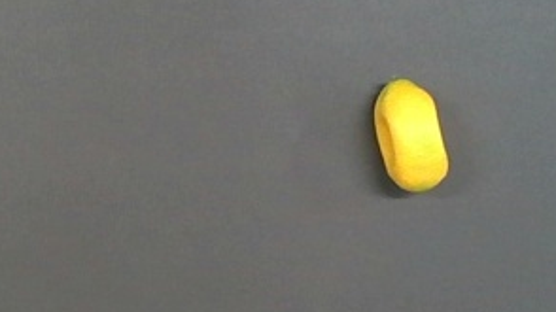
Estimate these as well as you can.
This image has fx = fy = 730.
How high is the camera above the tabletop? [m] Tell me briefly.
The lens's height over the tabletop is 0.586m.
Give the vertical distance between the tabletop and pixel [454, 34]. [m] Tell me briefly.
Pixel [454, 34] is 0.000m above the tabletop.
